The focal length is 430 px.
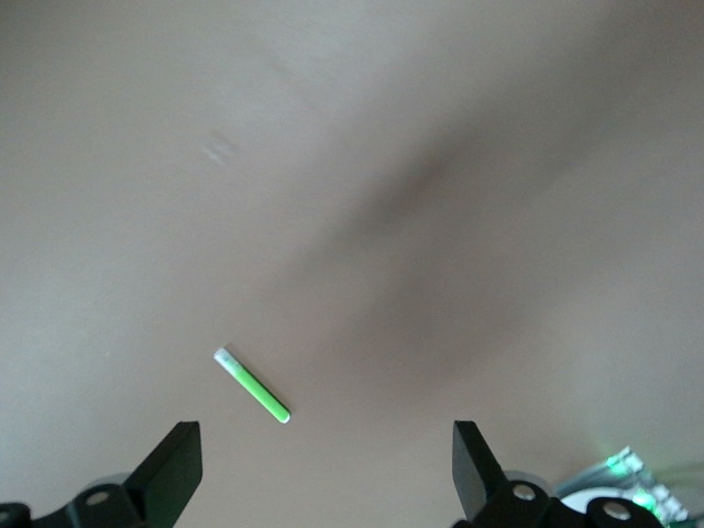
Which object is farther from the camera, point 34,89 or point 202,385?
point 202,385

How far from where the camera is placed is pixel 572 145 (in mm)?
414

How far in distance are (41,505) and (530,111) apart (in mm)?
860

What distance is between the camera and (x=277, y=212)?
44.8cm

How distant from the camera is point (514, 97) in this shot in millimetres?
397

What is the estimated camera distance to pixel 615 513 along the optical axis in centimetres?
9.3

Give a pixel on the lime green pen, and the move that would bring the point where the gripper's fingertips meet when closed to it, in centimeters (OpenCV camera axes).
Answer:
[253, 386], offset (-11.8, 8.7, 37.3)

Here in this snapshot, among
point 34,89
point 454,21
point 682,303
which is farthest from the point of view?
point 682,303

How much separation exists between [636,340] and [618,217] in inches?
6.43

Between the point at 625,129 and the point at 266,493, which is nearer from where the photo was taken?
the point at 625,129

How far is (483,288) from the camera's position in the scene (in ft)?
1.572

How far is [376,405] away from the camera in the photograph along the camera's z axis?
0.552 metres

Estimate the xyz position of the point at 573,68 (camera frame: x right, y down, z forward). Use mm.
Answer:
(199, -183, 386)

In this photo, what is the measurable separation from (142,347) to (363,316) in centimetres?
27.6

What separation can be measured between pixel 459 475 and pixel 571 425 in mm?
505

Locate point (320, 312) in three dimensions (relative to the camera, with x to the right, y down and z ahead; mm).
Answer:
(-40, 51, 497)

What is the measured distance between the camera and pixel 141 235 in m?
0.462

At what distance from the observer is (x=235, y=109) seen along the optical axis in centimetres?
40.6
